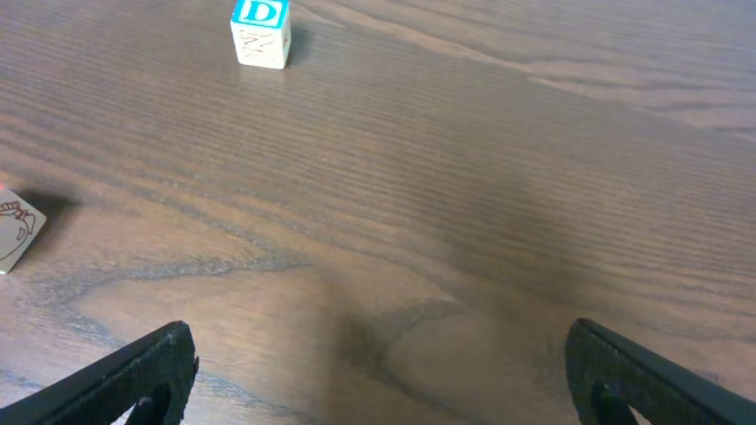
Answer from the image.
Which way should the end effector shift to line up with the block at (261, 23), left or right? left
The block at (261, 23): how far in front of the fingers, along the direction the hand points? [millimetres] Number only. 175
